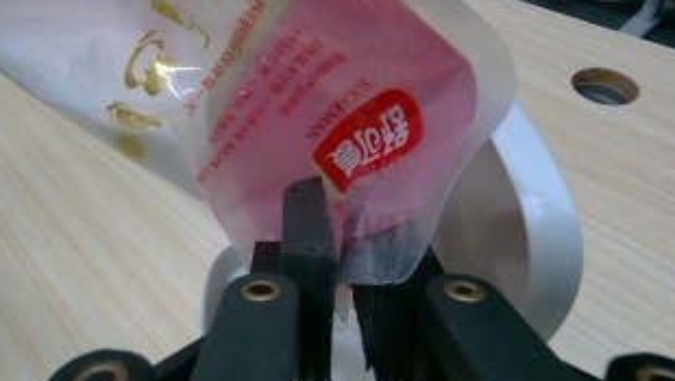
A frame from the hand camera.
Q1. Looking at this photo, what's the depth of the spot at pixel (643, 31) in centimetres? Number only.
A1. 144.7

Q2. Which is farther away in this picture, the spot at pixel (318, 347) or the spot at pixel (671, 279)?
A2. spot at pixel (671, 279)

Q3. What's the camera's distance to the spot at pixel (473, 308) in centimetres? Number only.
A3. 7.1

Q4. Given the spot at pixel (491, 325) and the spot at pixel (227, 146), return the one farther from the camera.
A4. spot at pixel (227, 146)

